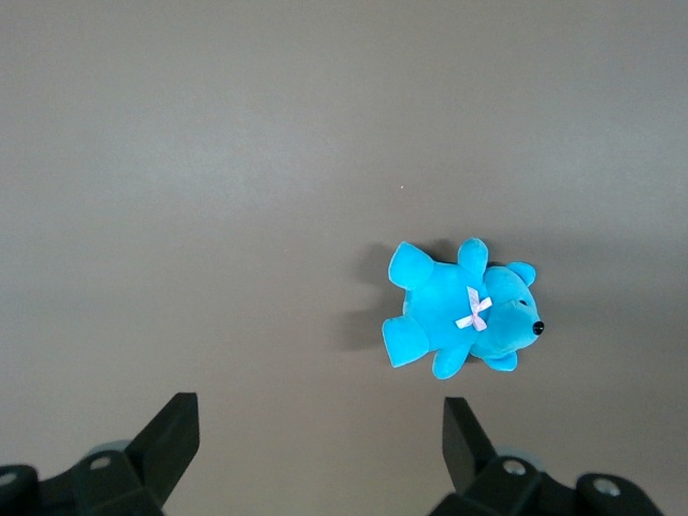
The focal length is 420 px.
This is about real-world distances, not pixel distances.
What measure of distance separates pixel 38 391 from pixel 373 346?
19.12 inches

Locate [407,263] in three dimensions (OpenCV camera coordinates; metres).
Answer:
(0.075, 0.000, 0.515)

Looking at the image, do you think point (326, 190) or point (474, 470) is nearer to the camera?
point (474, 470)

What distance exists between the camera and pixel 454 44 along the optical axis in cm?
49.0

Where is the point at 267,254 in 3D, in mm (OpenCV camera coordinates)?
(-104, -12, 546)

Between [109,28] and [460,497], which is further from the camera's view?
[109,28]

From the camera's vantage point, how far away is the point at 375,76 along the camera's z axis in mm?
501

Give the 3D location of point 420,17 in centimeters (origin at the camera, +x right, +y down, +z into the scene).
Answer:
(8.7, -28.9, 48.8)

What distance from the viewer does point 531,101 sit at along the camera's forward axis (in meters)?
0.50

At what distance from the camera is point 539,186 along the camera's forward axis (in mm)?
512

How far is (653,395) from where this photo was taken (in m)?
0.55

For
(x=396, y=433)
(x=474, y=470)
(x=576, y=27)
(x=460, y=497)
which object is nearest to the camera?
(x=460, y=497)

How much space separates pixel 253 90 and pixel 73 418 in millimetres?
528

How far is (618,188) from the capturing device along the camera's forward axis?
509mm

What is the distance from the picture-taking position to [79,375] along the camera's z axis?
1.927 ft

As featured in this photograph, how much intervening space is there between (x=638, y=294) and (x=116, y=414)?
2.392 ft

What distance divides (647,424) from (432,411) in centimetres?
28.4

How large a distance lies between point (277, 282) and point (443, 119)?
0.959ft

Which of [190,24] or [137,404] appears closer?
[190,24]

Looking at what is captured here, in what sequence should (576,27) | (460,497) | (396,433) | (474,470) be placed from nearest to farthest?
(460,497) → (474,470) → (576,27) → (396,433)

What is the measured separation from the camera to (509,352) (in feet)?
1.71

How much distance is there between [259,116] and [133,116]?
0.526ft

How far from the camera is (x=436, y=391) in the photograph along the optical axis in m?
0.59
